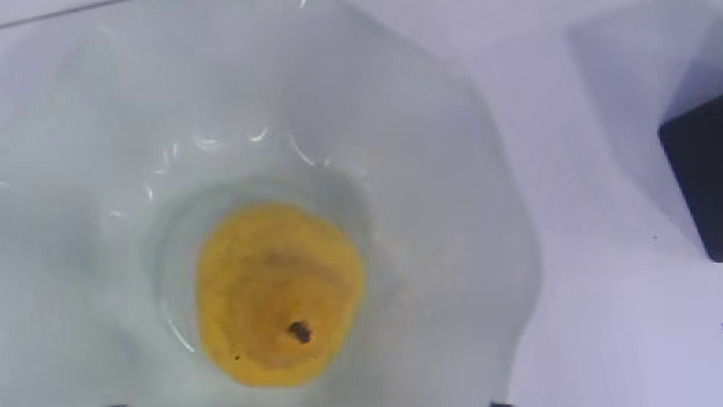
the yellow pear at (281, 312) span across ... 2.9 inches
depth reading for the black pen holder at (707, 176) ... 12.0 inches
viewer distance to the green plate at (48, 242) ... 11.2 inches
